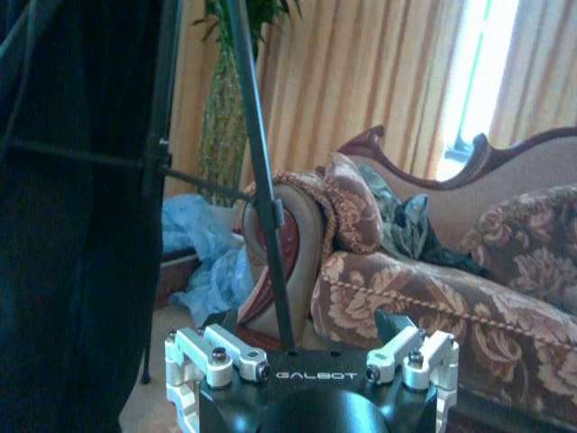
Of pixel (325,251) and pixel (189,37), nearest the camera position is pixel (325,251).
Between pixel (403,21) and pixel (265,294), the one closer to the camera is pixel (265,294).
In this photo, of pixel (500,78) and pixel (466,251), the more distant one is pixel (500,78).
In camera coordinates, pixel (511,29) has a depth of 2.14 metres.
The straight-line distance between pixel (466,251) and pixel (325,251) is 0.84 metres.
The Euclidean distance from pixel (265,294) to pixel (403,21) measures 2.01 metres.
